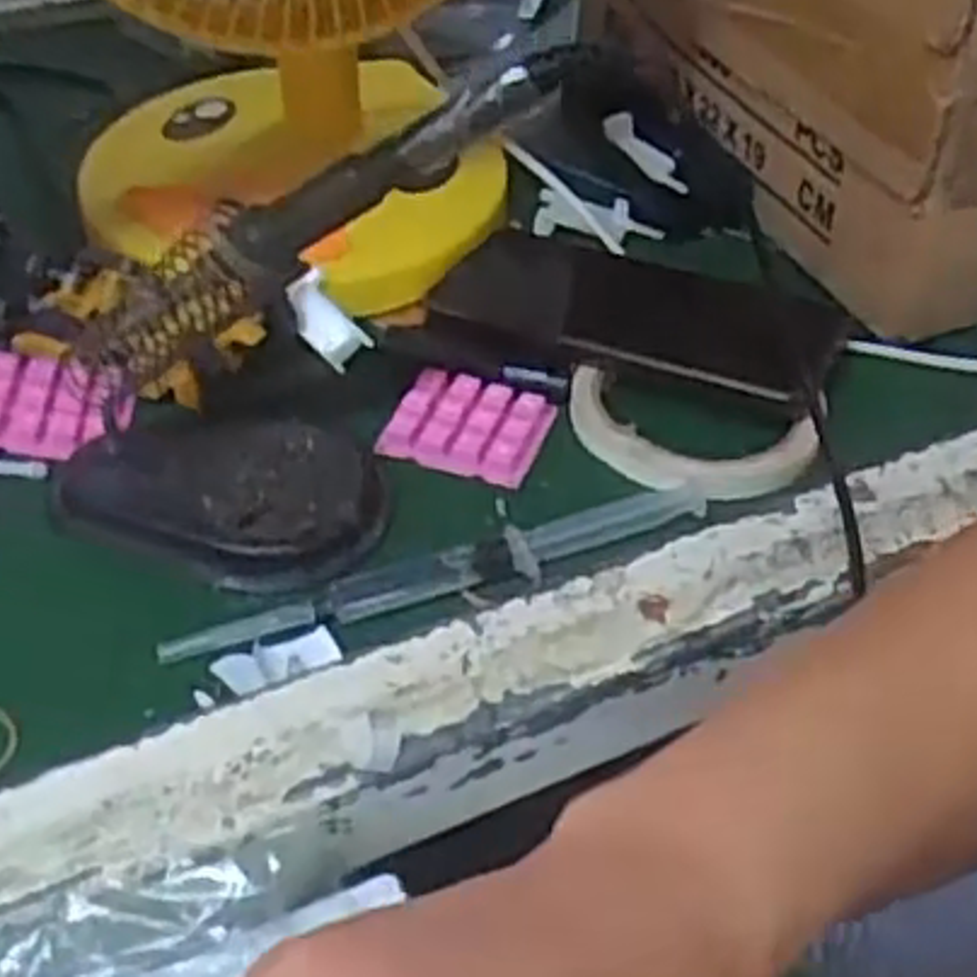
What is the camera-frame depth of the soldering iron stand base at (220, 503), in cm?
48.2
